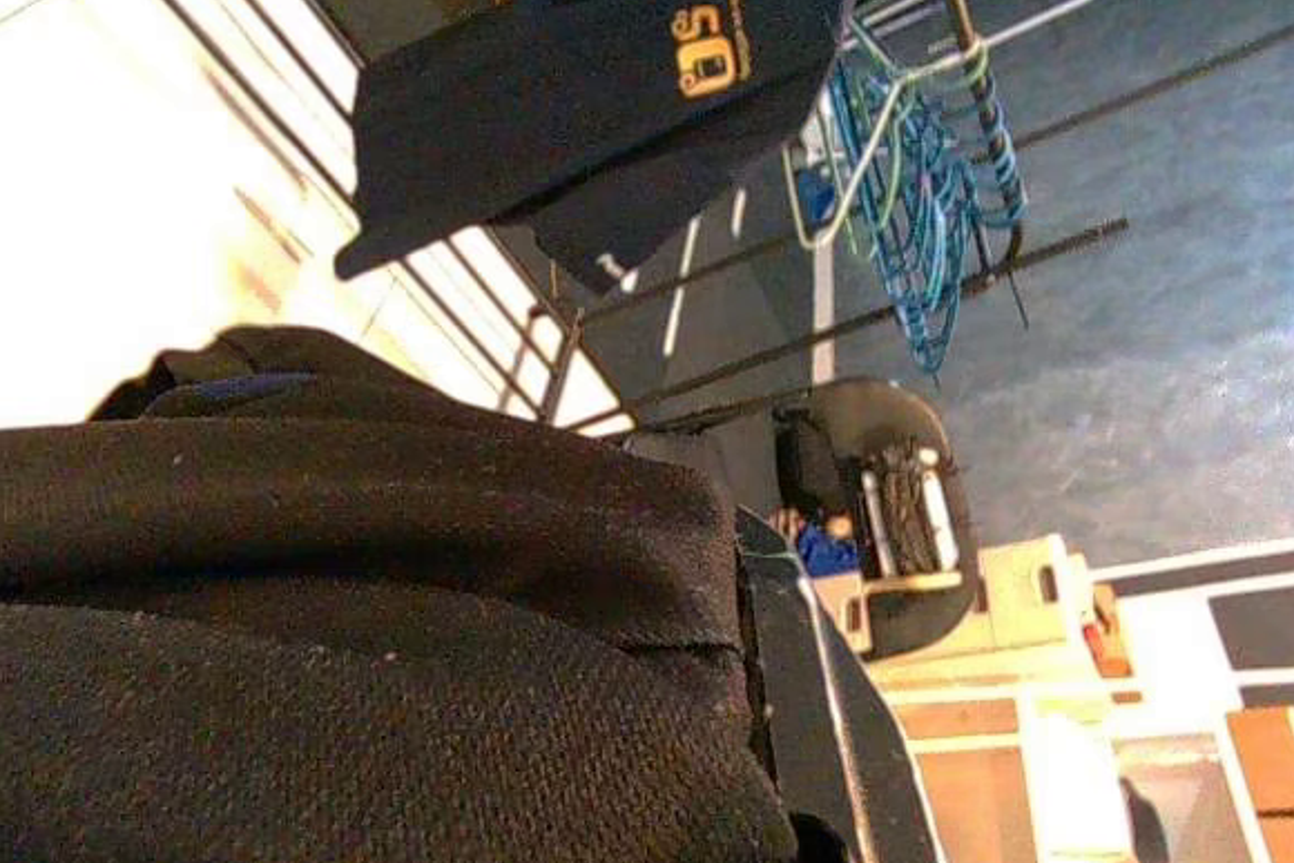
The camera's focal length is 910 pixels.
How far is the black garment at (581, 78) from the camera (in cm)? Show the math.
True size ≈ 30.0 cm
Edges: (516, 2), (694, 211)
Size in the image = √((694 - 516)² + (211 - 2)²) = 275 px
Distance = focal length × true size / size in the image = 910 × 30.0 / 275 = 99.3 cm
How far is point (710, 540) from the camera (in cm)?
7.9
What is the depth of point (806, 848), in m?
0.06
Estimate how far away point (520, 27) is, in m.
0.97
